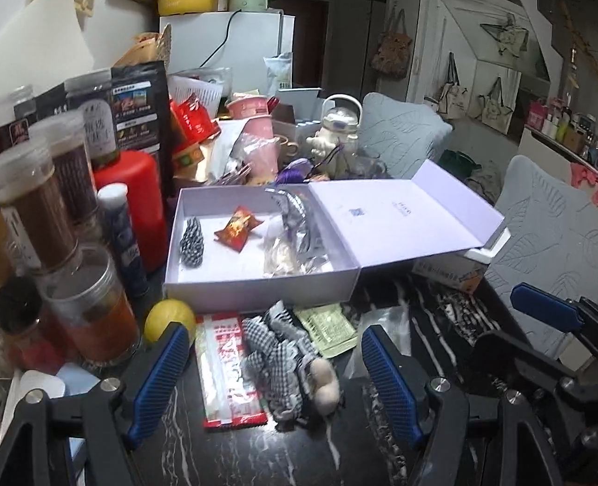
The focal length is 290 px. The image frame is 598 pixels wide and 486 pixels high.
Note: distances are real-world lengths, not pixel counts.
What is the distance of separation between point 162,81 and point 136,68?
0.160ft

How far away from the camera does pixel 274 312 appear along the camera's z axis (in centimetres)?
27.6

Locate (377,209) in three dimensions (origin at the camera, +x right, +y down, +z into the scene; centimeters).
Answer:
(12.4, -5.3, 43.3)

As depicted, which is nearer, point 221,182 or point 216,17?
point 221,182

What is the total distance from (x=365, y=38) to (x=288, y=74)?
2.734m

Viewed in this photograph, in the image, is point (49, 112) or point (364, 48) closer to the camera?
point (49, 112)

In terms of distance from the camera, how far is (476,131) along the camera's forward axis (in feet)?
6.492

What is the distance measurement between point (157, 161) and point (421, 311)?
1.481 feet

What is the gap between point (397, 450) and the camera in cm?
21.1

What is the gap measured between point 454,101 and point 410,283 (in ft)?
6.857

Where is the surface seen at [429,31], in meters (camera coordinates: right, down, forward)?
(0.978, -1.512, 1.472)

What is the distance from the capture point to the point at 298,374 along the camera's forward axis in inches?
8.79

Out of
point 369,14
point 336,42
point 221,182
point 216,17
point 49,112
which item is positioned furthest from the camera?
point 336,42

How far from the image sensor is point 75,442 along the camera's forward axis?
13.9 centimetres

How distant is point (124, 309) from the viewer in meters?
0.239

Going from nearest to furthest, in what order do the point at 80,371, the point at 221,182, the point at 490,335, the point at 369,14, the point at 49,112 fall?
the point at 490,335 < the point at 80,371 < the point at 49,112 < the point at 221,182 < the point at 369,14

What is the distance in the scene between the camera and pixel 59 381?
0.546 feet

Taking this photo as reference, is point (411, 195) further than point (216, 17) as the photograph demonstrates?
No

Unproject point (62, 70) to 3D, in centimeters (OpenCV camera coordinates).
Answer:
(-40.6, -31.4, 29.9)

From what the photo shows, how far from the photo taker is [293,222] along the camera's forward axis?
391 mm

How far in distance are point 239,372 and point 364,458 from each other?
0.493 feet

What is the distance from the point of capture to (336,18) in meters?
2.919

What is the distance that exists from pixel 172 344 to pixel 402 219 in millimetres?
388
